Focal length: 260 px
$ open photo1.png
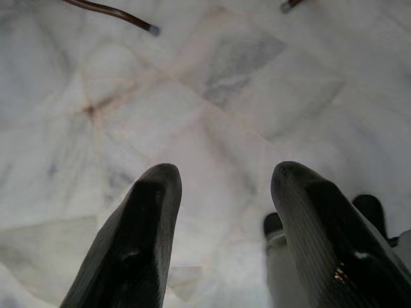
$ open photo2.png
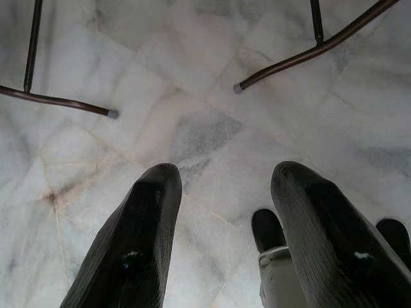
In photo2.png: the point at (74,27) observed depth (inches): 35.3
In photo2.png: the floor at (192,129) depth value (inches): 29.7
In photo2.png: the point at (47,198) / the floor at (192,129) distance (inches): 19.2
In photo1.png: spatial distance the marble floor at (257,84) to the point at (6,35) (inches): 35.0
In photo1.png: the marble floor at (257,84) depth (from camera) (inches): 28.2
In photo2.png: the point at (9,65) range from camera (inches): 35.6
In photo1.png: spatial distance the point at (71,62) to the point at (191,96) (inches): 17.2
